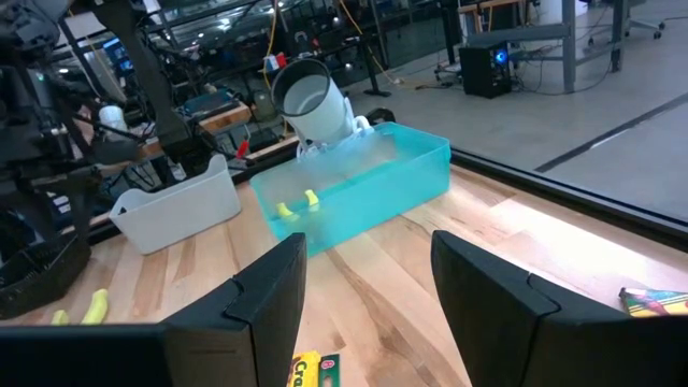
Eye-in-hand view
[request] fingertips—the teal plastic tray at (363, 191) distance?
a) 0.640 metres
b) 0.310 metres
c) 1.321 metres
[reply] b) 0.310 metres
